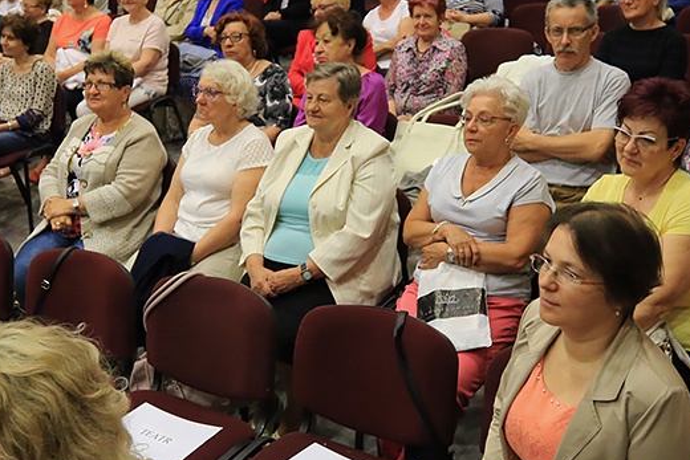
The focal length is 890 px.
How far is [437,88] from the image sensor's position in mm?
4634

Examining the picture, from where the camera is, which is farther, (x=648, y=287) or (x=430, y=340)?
(x=430, y=340)

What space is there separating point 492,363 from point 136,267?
1681mm

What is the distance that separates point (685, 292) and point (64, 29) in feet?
16.5

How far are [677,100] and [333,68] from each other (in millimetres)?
1253

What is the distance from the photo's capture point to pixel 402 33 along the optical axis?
17.9 feet

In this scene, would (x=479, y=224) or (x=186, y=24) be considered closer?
(x=479, y=224)

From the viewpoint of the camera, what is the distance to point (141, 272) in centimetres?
342

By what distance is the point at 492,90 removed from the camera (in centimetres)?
292

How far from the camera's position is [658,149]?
2571 millimetres

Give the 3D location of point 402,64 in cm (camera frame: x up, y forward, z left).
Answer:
(88, 473, -31)

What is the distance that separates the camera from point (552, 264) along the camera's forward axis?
178 centimetres

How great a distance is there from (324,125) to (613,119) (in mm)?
1180

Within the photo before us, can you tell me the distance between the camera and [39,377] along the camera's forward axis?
5.19ft

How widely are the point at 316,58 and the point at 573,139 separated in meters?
1.45

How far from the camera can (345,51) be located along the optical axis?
170 inches

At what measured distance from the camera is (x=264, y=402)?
281 centimetres

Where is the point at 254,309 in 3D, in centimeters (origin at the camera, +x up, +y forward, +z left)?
(-24, 270, 28)

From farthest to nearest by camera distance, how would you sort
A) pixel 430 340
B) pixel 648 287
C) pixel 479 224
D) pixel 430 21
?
pixel 430 21 → pixel 479 224 → pixel 430 340 → pixel 648 287

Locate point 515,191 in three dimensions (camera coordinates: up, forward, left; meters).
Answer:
(0.13, 2.92, -0.56)

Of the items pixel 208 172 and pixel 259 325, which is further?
pixel 208 172

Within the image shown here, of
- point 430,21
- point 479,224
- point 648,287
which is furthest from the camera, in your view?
point 430,21

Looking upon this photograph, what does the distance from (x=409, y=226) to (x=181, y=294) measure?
2.82 feet
